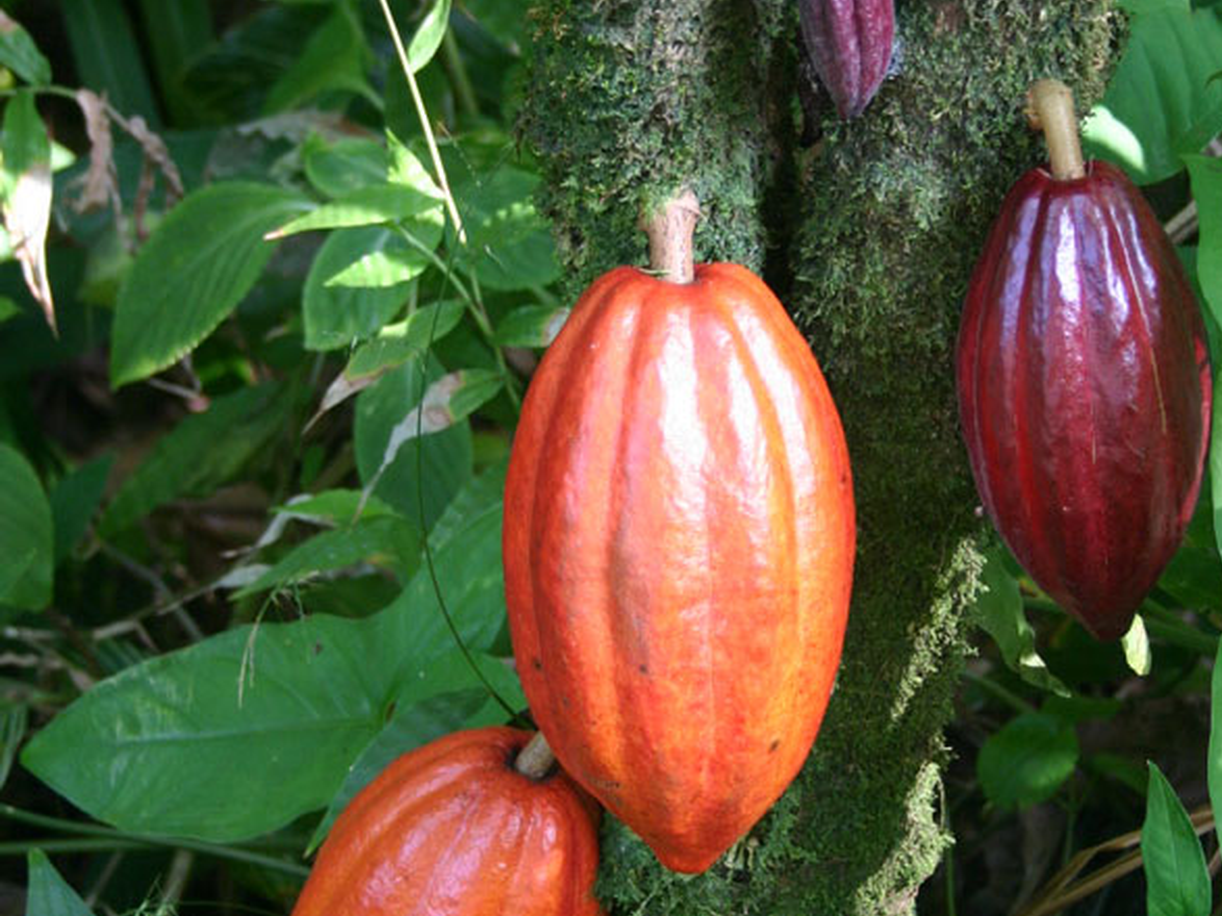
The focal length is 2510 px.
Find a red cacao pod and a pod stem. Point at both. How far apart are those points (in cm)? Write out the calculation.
Red cacao pod: at (679, 546), depth ≈ 75.9 cm
Pod stem: at (1058, 128), depth ≈ 81.3 cm
Gap across the image ≈ 18.0 cm
Depth gap = 81.3 - 75.9 = 5.4 cm
Distance = sqrt(gap across the image^2 + depth gap^2) = sqrt(18.0^2 + 5.4^2) = 18.8 cm
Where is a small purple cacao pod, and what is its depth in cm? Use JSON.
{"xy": [1085, 388], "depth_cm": 79.5}
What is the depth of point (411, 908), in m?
0.870
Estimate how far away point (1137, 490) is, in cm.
80.8
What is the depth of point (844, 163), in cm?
84.9
